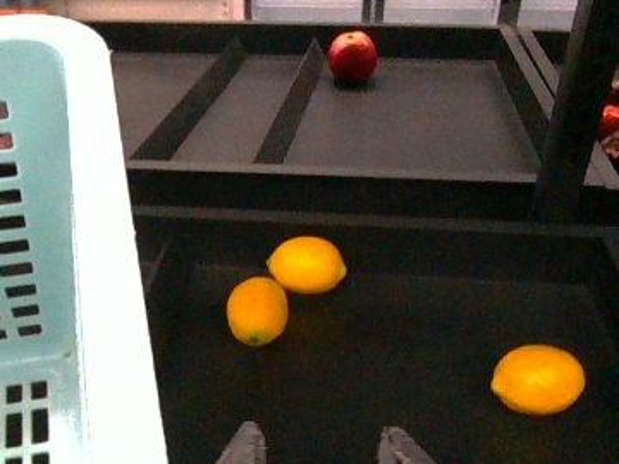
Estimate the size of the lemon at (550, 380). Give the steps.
Physical size: about 8.8 cm
Edges: (490, 380), (585, 380)
Apparent size = 585 - 490 = 95 px
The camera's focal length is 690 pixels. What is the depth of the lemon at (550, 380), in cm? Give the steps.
Depth = focal length * physical size / apparent size = 690 * 8.8 / 95 = 63.9 cm
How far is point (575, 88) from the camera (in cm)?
75.3
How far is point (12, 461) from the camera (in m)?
0.350
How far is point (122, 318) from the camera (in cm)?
18.7
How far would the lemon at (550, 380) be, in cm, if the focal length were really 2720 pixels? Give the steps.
Depth = focal length * physical size / apparent size = 2720 * 8.8 / 95 = 252.0 cm
